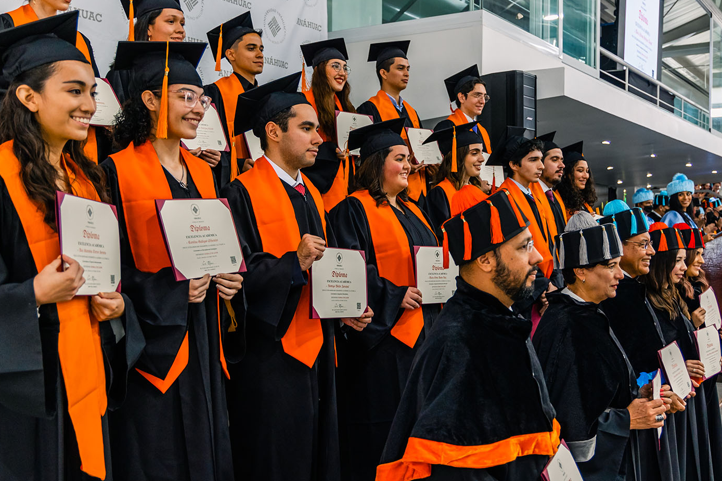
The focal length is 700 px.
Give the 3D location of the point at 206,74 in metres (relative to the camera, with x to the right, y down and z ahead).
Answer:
(-1.22, -1.31, 5.57)

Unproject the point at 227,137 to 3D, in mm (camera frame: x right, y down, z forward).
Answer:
(-753, -585, 3988)

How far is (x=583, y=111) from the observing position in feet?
26.0

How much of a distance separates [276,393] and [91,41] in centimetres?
315

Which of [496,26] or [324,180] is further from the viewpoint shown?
[496,26]

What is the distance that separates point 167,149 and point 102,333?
2.61ft

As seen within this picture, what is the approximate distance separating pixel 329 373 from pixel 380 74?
2.69 meters

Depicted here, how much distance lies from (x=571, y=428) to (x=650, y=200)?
26.8ft

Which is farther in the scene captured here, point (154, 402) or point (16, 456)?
point (154, 402)

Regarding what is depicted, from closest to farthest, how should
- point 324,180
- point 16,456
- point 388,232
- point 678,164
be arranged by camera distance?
point 16,456
point 388,232
point 324,180
point 678,164

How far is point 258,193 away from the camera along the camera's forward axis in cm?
298

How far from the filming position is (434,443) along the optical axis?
1764 mm

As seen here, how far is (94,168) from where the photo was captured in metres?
2.23

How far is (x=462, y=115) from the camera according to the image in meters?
5.09

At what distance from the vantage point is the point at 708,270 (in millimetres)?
6397

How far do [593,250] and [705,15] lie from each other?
16.5 meters

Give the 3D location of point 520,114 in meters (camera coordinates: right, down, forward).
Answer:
(1.30, -1.03, 5.74)

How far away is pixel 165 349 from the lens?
2317 millimetres

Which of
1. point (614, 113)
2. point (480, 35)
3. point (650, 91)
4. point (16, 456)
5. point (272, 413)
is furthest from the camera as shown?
point (650, 91)

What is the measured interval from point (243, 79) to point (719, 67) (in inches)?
641

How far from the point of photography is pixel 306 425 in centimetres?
286

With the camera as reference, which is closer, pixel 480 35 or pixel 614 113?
pixel 480 35

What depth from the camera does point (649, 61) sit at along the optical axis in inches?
480
